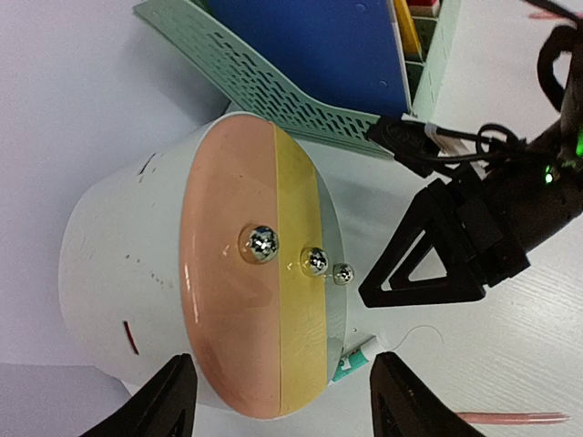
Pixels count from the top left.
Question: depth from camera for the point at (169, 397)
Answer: 71 mm

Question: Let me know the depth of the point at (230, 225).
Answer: 161 mm

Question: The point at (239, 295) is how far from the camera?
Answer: 157 mm

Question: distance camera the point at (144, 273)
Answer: 150 mm

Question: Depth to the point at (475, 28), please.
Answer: 355 mm

